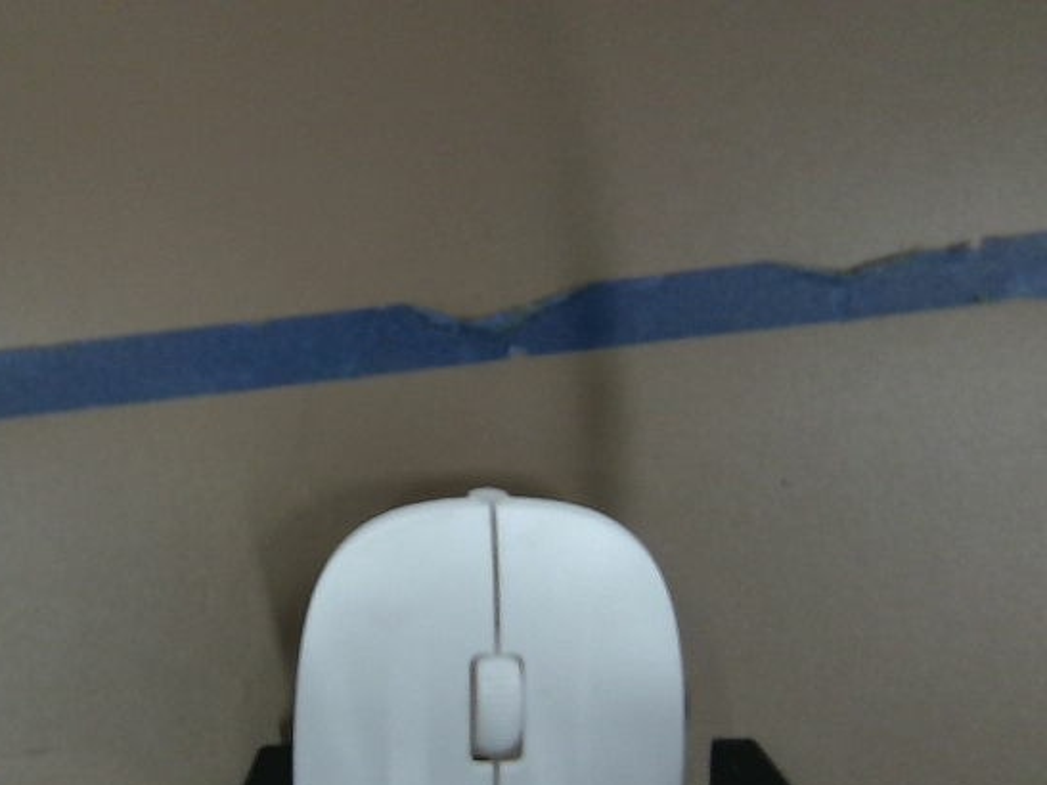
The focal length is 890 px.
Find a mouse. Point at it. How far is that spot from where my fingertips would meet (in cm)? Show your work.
Where the fingertips would meet: pixel (503, 780), depth ≈ 16.0 cm
Mouse: pixel (492, 688), depth ≈ 13.1 cm
Forward = object depth − fingertip depth = 13.1 − 16.0 = -2.9 cm
Right of the fingertips ≈ -0.4 cm
Down from the fingertips ≈ -2.4 cm
Straight-line distance = √(forward² + right² + down²) = √((-2.9)² + (-0.4)² + (-2.4)²) = 3.8 cm
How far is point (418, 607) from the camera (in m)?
0.130
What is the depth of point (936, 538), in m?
0.147
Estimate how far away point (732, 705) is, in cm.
15.4
